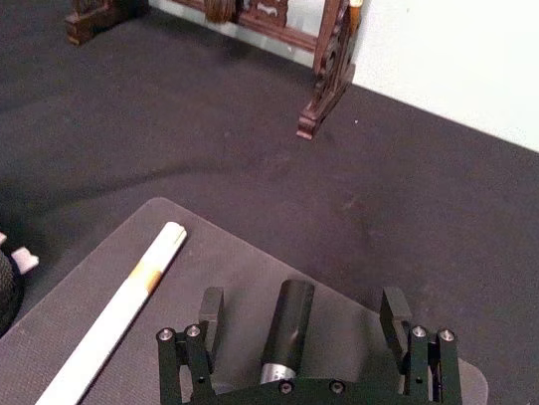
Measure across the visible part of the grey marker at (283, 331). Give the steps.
Real size: about 1.8 cm
Endpoints: (270, 329), (305, 335)
Size in pixels = sqrt((305 - 270)^2 + (335 - 329)^2) = 36 px
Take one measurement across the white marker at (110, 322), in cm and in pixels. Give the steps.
Real size: about 1.6 cm
Endpoints: (100, 315), (125, 333)
Size in pixels = sqrt((125 - 100)^2 + (333 - 315)^2) = 31 px
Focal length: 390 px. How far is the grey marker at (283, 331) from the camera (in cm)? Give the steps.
Depth = focal length * real size / size in pixels = 390 * 1.8 / 36 = 19.5 cm
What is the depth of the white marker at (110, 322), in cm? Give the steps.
Depth = focal length * real size / size in pixels = 390 * 1.6 / 31 = 20.1 cm
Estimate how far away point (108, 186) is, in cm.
27.0
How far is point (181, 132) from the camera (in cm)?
31.4
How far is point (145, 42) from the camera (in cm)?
39.7
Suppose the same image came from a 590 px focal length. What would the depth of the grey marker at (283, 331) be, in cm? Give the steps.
Depth = focal length * real size / size in pixels = 590 * 1.8 / 36 = 29.5 cm
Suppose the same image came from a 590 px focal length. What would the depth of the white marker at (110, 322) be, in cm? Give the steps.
Depth = focal length * real size / size in pixels = 590 * 1.6 / 31 = 30.5 cm
